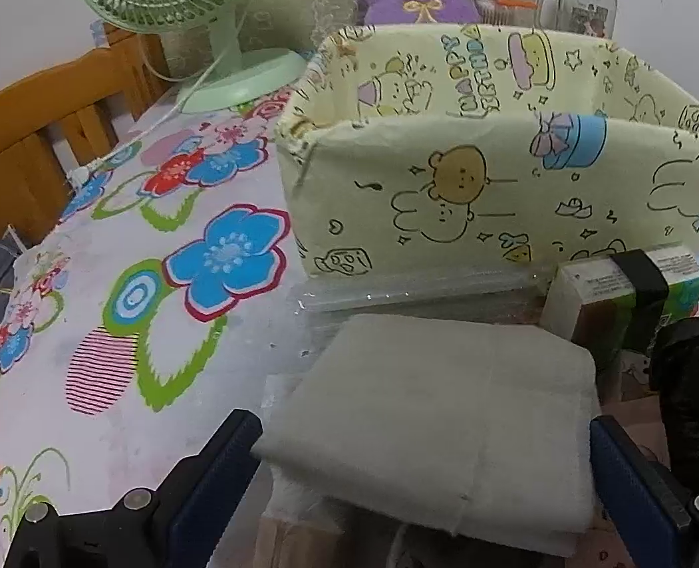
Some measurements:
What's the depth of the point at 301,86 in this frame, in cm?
15.9

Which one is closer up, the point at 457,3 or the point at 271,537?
point at 271,537

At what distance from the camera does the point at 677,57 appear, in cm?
46.3

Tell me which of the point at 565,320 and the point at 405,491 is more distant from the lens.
point at 565,320

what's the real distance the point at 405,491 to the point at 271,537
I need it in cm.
6.7

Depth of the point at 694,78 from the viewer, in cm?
48.1

